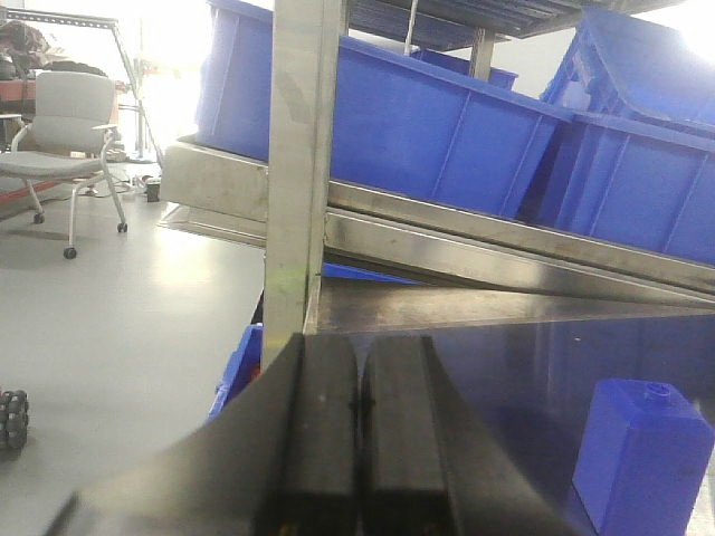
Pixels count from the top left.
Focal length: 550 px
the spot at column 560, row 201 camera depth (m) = 0.724
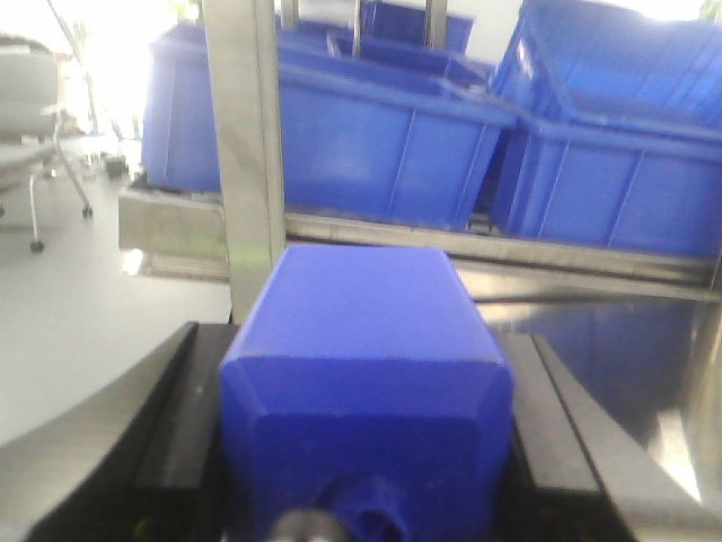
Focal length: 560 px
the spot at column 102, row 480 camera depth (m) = 0.068
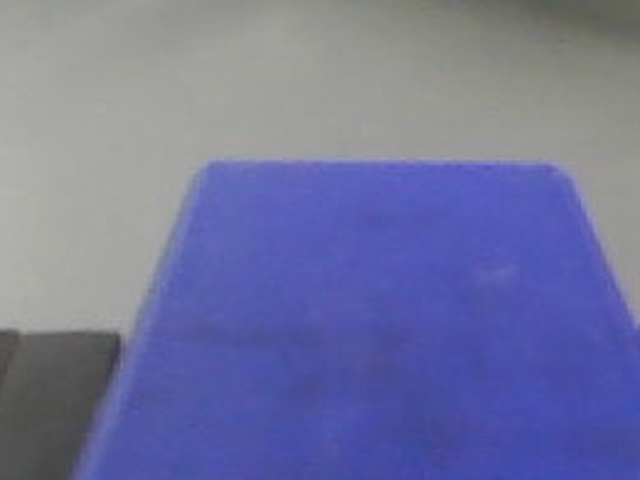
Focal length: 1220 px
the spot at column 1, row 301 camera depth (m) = 1.750
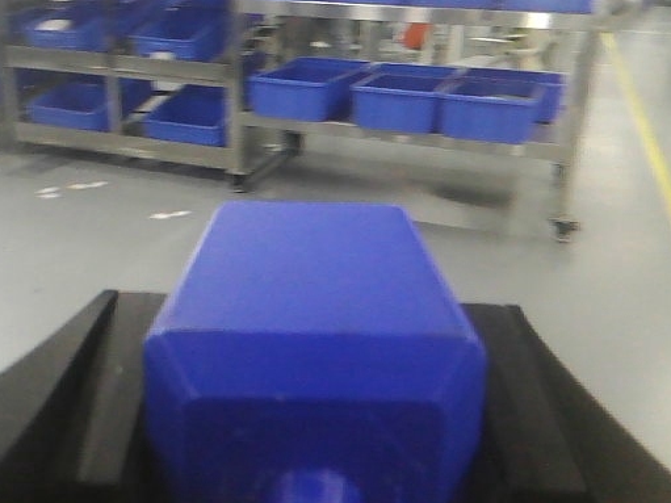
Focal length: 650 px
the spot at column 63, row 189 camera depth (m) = 2.735
